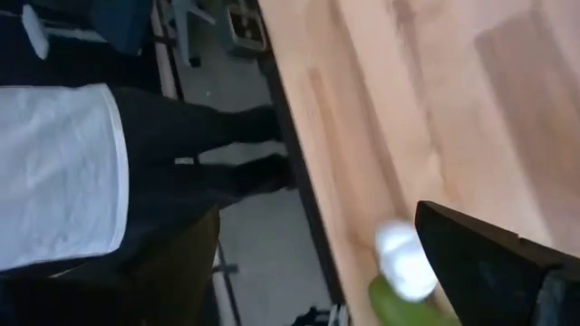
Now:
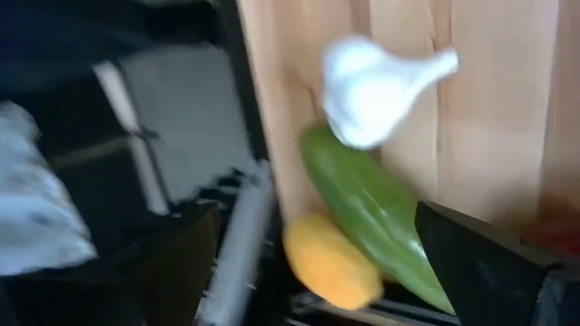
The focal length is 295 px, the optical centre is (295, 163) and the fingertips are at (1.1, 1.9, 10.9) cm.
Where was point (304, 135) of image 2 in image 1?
[371, 288]
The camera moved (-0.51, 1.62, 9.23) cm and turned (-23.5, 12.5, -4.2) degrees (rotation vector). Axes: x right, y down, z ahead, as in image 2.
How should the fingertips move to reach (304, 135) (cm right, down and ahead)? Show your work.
Match in image 1: (371, 288)
Lens distortion: small
Without the rotation = (371, 288) rotated by (23.5, -12.5, 4.2) degrees = (297, 161)
Parallax in y = 161 - 135 = 26 px
Pixels from centre = 161 - 163 = -2 px
Depth = (focal length * move down - pixels from centre * move ahead) / parallax = (295 * 1.62 - (-2) * 9.23) / 26 = (477.9 - (-18.46)) / 26 = 496.36 / 26 = 19.1 cm
Right of the camera = (x - centre x) * depth / focal length = (304 - 295) * 19.1 / 295 = 0.6 cm
Down from the camera = (y - centre y) * depth / focal length = (135 - 163) * 19.1 / 295 = -1.8 cm
From the fingertips = (right, down, depth) - fingertips = (0.6, -1.8, 19.1) - (1.1, 1.9, 10.9) = (-0.5, -3.7, 8.2) cm
Between the fingers? no
